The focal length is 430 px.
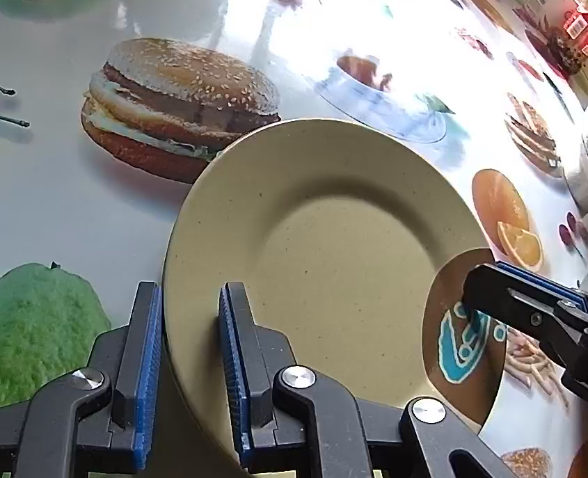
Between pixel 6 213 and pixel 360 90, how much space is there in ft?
0.666

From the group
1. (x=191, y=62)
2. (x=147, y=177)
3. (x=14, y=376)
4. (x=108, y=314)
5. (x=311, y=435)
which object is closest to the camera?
(x=311, y=435)

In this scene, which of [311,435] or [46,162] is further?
[46,162]

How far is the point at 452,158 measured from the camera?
261 millimetres

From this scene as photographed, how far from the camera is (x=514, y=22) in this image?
47.3cm

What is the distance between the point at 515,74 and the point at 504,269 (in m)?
0.302

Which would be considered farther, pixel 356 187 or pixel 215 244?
pixel 356 187

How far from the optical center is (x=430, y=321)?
0.559 ft

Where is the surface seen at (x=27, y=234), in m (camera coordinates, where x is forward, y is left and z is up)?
(0.136, 0.097, 0.000)

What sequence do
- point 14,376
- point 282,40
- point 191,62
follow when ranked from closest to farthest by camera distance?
point 14,376 → point 191,62 → point 282,40

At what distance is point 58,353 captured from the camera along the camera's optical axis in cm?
12.8

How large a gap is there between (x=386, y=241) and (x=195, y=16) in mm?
160

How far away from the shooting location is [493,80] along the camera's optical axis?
0.345 metres

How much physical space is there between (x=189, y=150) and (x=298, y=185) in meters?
0.054

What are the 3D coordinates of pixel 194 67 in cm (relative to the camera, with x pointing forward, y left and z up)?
(19.8, 4.8, 8.6)

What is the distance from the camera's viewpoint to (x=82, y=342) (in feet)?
0.436

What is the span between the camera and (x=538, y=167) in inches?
12.61

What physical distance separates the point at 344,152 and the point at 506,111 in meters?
0.243

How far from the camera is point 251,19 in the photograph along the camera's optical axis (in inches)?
9.11

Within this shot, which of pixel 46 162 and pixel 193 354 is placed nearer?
pixel 193 354

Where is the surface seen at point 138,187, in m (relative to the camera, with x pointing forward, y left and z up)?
(0.163, 0.062, 0.020)

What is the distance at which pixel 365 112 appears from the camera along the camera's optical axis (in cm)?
23.9

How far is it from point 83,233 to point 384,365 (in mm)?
125
